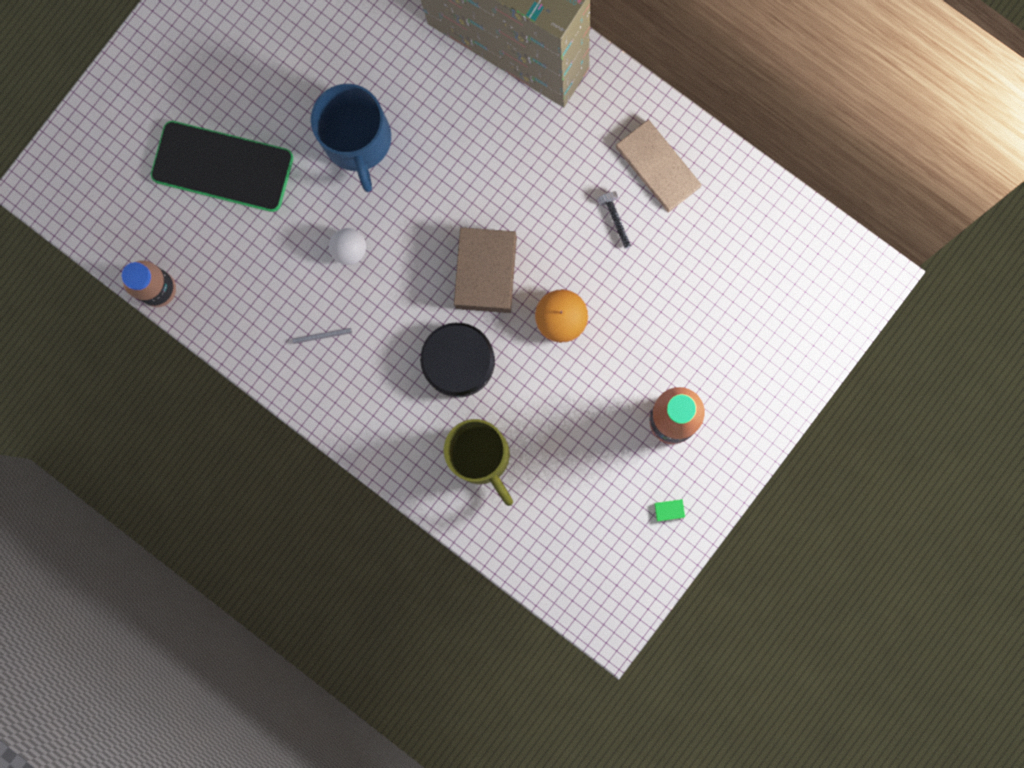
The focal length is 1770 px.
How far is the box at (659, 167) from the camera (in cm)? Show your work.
Real size ≈ 9.9 cm
Opposite edges: (631, 133), (685, 199)
Size in the image = √((685 − 631)² + (199 − 133)²) = 85 px
Depth = focal length × real size / size in the image = 1770 × 9.9 / 85 = 206.2 cm
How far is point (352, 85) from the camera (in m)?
2.007
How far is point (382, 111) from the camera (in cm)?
200.7
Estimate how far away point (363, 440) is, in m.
2.062
